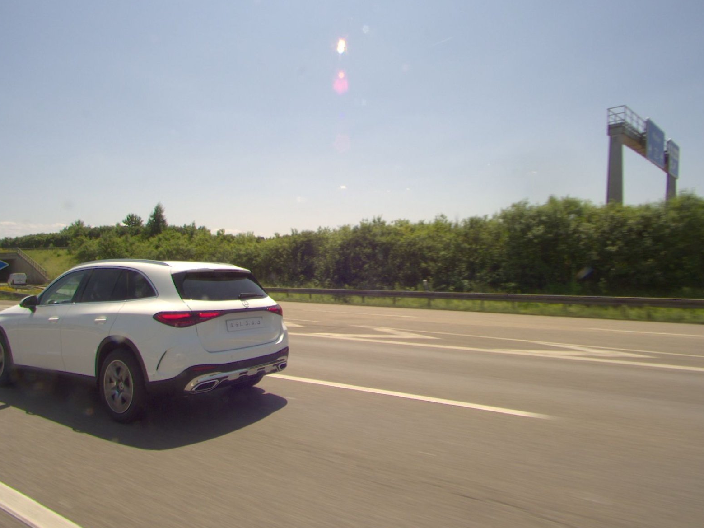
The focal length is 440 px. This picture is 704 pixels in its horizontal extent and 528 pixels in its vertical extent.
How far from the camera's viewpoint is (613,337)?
437 inches

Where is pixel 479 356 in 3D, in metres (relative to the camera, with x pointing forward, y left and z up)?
(8.35, -2.39, -1.66)

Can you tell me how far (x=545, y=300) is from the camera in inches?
702

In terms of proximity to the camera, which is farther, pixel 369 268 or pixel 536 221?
pixel 369 268

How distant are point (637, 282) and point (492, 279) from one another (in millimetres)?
6631

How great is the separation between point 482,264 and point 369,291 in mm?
7274

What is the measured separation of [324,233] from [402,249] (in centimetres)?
1171

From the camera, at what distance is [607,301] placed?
16485mm

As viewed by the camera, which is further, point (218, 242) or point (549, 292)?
point (218, 242)

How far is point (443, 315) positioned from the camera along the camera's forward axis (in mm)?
17101

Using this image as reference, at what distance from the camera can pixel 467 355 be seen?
8.49 metres

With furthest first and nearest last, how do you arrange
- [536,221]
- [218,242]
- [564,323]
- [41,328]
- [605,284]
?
[218,242], [536,221], [605,284], [564,323], [41,328]

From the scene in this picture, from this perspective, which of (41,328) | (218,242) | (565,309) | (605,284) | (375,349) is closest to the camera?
(41,328)

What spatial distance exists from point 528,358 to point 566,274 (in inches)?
616

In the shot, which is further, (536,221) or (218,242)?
(218,242)

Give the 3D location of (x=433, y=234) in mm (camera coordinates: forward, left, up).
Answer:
(26507, -4806, 1688)

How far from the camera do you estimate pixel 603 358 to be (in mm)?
8193

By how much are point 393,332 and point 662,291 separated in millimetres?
15206

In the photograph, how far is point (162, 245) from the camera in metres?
50.7

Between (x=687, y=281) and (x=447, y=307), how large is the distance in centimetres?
1049

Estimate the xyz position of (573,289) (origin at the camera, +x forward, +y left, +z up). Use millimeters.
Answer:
(20435, -10074, -1115)

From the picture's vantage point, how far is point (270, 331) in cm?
372

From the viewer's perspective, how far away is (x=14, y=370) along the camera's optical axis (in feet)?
22.2
